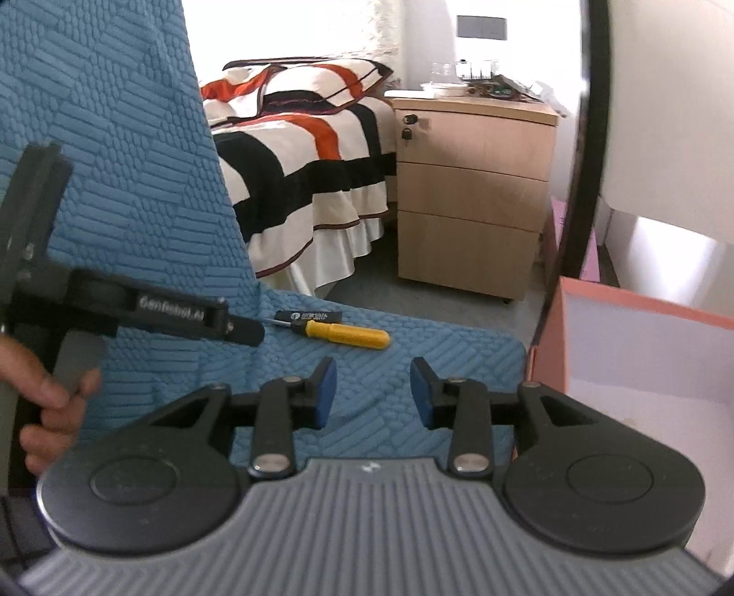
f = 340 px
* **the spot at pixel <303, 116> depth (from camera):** 69.4 cm
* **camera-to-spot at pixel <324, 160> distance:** 67.6 cm
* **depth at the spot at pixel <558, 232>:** 100.2 cm
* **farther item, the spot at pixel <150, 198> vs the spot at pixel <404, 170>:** the spot at pixel <404, 170>
